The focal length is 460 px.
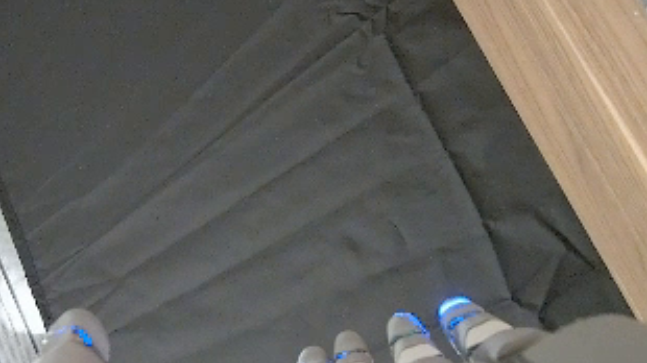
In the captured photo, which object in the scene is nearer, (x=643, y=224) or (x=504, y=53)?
(x=643, y=224)

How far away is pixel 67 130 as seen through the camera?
32.99 inches

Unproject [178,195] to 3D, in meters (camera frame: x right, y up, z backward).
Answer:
(-0.250, -0.020, -0.771)

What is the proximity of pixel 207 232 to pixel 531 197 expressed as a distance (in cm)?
46.2

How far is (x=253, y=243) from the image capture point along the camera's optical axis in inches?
29.04

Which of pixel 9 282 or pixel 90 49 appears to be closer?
pixel 90 49

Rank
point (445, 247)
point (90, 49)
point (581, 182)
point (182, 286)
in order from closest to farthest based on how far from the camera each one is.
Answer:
point (581, 182) → point (445, 247) → point (182, 286) → point (90, 49)

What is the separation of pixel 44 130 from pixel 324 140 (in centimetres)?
55.8

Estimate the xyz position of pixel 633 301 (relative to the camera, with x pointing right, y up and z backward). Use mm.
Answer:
(311, -121, -540)

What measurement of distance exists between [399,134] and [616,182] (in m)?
0.28

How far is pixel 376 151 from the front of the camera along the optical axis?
2.305 ft

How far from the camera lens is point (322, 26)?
72.7 cm

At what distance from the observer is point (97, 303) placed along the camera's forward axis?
0.79 m

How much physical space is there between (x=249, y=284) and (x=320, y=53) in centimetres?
33.7

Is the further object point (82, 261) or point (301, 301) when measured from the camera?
point (82, 261)

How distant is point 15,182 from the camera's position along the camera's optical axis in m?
0.86

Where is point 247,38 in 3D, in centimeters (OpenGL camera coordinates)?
(-12.5, 19.8, -75.8)

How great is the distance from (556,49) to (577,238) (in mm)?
280

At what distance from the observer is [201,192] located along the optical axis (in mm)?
764

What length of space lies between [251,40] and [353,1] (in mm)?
157

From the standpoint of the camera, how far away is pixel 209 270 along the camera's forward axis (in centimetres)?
75.0

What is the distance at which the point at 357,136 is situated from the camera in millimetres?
709

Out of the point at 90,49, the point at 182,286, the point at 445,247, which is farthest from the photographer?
the point at 90,49
